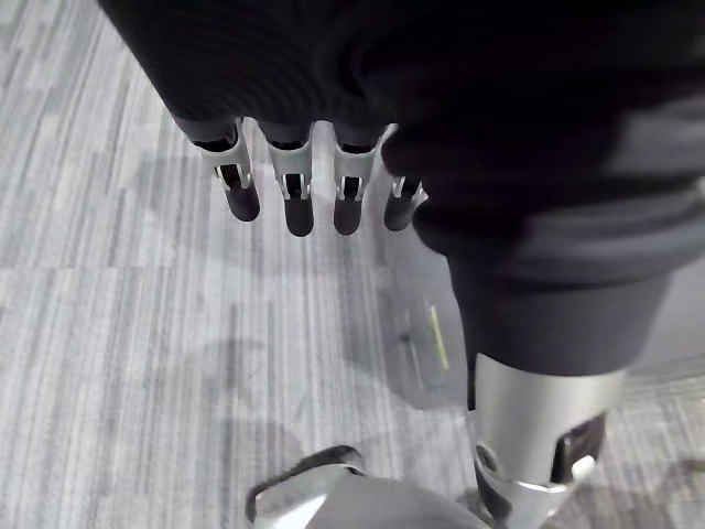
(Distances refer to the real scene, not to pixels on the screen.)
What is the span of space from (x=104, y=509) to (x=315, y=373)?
36.8 cm

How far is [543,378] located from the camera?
0.064 m

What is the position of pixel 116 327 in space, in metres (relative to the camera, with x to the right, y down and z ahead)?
(-0.441, 0.094, 0.603)

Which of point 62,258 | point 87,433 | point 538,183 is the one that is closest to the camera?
point 538,183

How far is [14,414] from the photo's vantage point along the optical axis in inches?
21.02

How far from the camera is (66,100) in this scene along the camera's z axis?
2.592 feet

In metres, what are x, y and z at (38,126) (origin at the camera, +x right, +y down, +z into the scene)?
(-0.739, -0.344, 0.755)

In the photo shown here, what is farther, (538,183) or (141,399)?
(141,399)

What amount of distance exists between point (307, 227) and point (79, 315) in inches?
25.21

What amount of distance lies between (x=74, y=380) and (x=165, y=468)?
221 mm

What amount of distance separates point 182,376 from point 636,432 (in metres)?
0.832

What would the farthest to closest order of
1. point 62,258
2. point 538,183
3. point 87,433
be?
point 62,258
point 87,433
point 538,183

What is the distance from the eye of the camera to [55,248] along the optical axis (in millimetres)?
649

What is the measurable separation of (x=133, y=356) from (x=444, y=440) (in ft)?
1.855

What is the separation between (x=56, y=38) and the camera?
0.869m

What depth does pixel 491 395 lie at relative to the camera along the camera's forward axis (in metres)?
0.074

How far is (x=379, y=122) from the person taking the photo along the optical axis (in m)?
0.081

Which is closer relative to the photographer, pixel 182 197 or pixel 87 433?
pixel 87 433

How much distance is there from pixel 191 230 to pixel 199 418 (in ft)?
1.202

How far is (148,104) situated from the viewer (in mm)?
810

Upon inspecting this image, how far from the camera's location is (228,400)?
0.575 meters

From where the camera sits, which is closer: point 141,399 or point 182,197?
point 141,399

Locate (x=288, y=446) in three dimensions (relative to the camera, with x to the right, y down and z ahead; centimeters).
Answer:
(-12.1, 28.6, 55.6)
